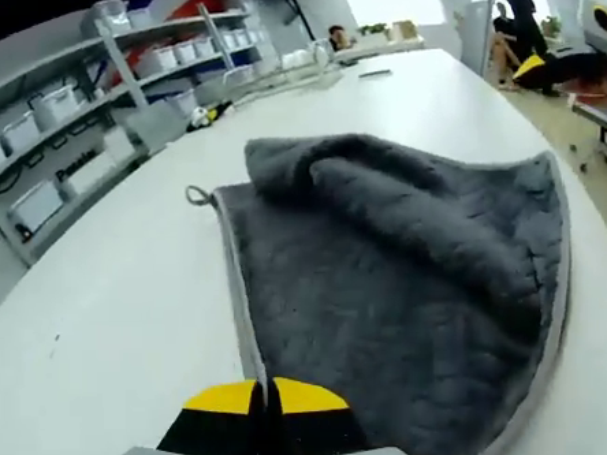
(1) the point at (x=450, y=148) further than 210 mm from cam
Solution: Yes
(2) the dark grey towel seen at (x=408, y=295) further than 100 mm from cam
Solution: Yes
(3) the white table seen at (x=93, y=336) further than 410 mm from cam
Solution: No
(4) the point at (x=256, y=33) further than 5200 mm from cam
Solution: No
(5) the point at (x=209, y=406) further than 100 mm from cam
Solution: No
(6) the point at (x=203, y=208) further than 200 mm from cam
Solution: Yes
